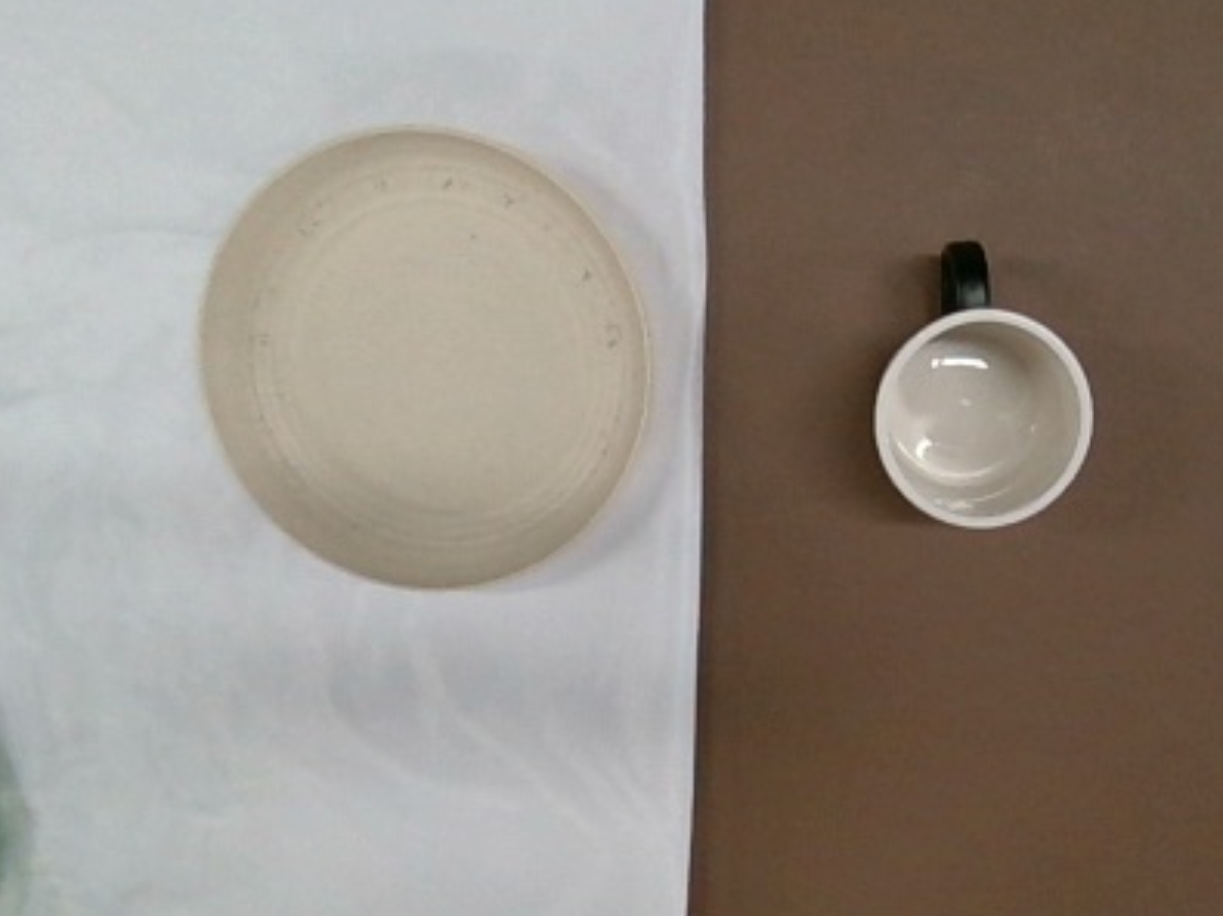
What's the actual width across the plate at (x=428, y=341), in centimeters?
~22.4 cm.

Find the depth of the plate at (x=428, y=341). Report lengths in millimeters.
~604 mm.

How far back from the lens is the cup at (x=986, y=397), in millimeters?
~595 mm.

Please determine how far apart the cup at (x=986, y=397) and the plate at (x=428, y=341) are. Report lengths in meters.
~0.281 m.

